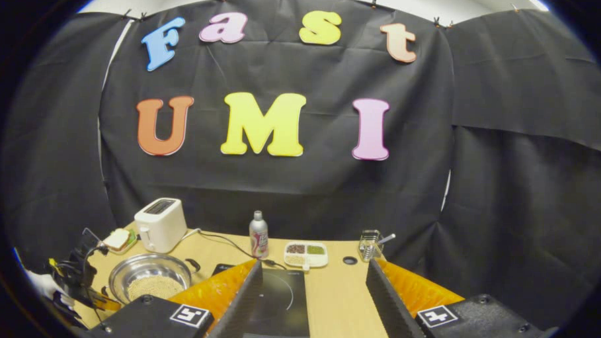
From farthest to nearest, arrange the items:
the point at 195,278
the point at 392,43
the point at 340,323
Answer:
the point at 392,43 > the point at 195,278 > the point at 340,323

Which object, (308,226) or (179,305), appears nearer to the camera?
(179,305)

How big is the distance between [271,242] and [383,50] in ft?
3.487

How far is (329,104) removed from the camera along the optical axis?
0.822m

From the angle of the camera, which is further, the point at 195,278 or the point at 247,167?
the point at 247,167

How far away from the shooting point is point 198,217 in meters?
0.891

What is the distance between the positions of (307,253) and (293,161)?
408 mm

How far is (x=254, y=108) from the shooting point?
0.823 m

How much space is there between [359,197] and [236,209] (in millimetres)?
543

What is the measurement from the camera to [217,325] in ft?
0.203

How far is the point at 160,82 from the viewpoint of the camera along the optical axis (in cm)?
75.2

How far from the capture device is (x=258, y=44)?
767 millimetres

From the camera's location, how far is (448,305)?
5.9 centimetres

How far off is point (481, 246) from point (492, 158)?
0.415 m

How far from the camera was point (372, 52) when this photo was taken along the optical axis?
30.42 inches

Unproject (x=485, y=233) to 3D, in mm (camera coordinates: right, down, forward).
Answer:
(749, 282, 580)

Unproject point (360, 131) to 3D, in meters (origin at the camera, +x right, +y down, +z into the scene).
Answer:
(0.240, -0.177, 0.835)
